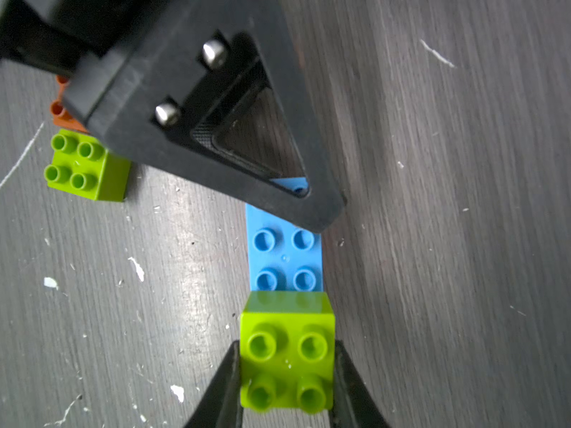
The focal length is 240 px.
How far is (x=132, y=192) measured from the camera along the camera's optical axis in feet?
0.507

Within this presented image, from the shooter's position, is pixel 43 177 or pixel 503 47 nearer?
pixel 503 47

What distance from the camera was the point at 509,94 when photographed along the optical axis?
12.8 cm

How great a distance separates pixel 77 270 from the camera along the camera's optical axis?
6.24 inches

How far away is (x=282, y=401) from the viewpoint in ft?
0.264

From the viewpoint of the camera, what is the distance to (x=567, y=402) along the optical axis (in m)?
0.120

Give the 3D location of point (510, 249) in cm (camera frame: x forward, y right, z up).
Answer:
(12.6, 12.3, -1.8)

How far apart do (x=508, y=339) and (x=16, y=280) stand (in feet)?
0.991

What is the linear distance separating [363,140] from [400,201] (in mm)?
39

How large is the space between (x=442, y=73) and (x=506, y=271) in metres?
0.108

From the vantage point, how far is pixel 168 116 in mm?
72

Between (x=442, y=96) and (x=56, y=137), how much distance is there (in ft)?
0.706

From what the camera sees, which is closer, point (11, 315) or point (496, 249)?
point (496, 249)

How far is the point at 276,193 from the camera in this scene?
0.088m

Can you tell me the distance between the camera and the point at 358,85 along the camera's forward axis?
0.139 meters

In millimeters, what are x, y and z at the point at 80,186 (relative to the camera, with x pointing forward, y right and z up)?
(137, -113, 14)

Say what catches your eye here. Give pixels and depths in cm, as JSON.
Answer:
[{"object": "lime green brick", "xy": [287, 356], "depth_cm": 8.0}, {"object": "long blue brick", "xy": [283, 255], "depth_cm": 10.4}]

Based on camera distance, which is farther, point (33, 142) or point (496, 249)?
point (33, 142)
